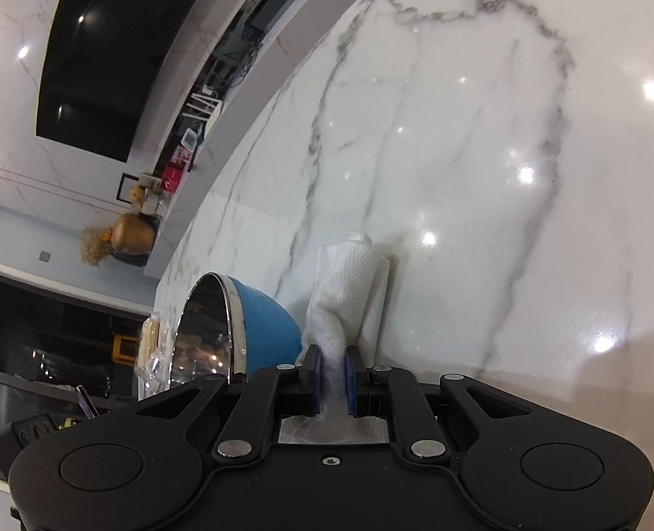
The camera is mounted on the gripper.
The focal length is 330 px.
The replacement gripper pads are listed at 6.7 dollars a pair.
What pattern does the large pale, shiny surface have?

It has grey veins running across it, like marble.

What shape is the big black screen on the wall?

Rectangular

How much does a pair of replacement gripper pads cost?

A pair of replacement gripper pads costs 6.7 dollars.

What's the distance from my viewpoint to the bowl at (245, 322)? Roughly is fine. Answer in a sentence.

That's 14 cm.

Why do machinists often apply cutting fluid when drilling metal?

It cools and lubricates the drill bit so that it cuts better and lasts longer.

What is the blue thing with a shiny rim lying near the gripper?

A bowl

